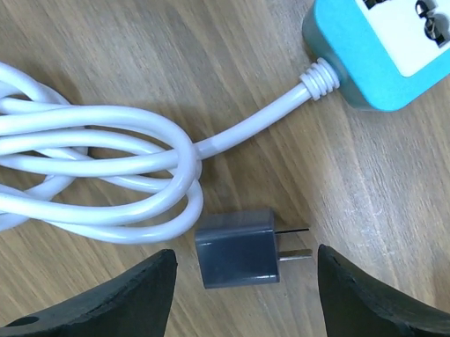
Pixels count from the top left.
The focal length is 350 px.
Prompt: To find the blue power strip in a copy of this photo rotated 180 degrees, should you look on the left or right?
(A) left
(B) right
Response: A

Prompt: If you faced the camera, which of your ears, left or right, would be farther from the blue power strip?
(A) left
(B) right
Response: B

